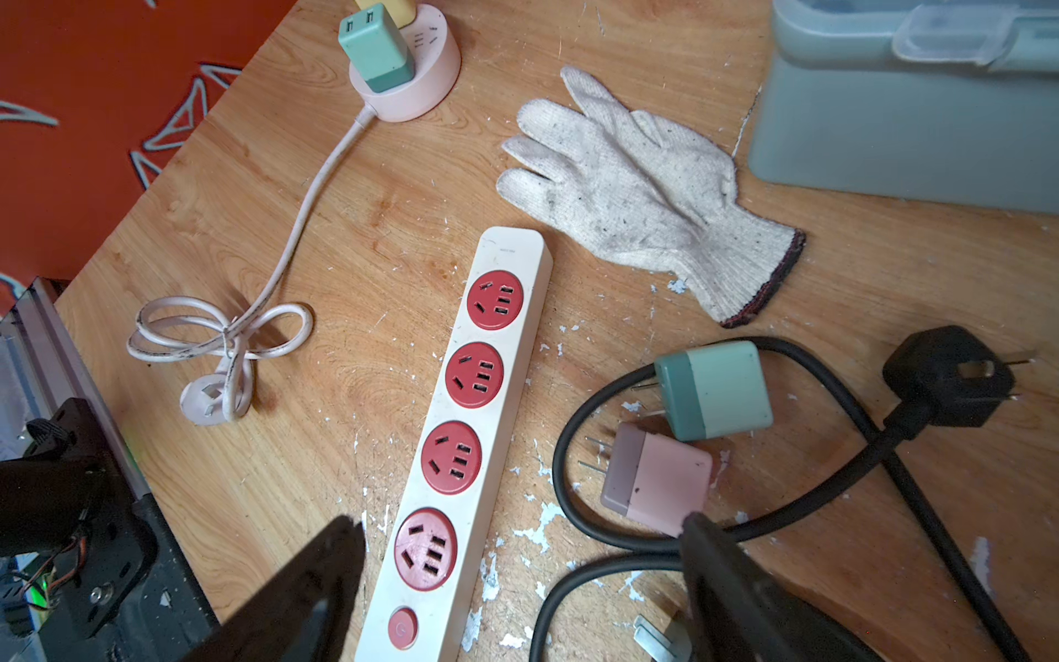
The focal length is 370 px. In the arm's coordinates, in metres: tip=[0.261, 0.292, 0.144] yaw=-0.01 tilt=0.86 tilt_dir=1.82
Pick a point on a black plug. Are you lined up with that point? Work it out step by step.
Black plug: pixel (943, 370)
Going straight down, the gripper lands at: (583, 501)
Error right in the picture: about 0.164 m
Error up in the picture: about 0.056 m
Picture right, in the arm's axes = (cos(yaw), sin(yaw)) = (cos(-0.01), sin(-0.01)) = (1.000, -0.010)
Picture up, in the arm's axes = (-sin(yaw), cos(yaw)) = (0.010, 1.000)
Move = error right * picture right + error up * picture up = 0.164 * (1.000, -0.010) + 0.056 * (0.010, 1.000) = (0.165, 0.054) m
New position = tip + move = (0.261, 0.292) + (0.165, 0.054) = (0.426, 0.346) m
Length of the move = sqrt(0.165^2 + 0.054^2) = 0.174 m
Lined up (within 0.02 m)? 0.174 >= 0.02, so no
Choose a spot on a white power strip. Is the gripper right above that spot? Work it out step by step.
White power strip: pixel (417, 617)
Going straight down, the gripper lands at: (583, 501)
Error right in the picture: about -0.083 m
Error up in the picture: about -0.052 m
Picture right, in the arm's axes = (cos(yaw), sin(yaw)) = (cos(-0.01), sin(-0.01)) = (1.000, -0.010)
Picture up, in the arm's axes = (-sin(yaw), cos(yaw)) = (0.010, 1.000)
Move = error right * picture right + error up * picture up = -0.083 * (1.000, -0.010) + (-0.052) * (0.010, 1.000) = (-0.084, -0.051) m
New position = tip + move = (0.261, 0.292) + (-0.084, -0.051) = (0.177, 0.241) m
Length of the move = sqrt((-0.084)^2 + (-0.051)^2) = 0.098 m
Lined up (within 0.02 m)? 0.098 >= 0.02, so no
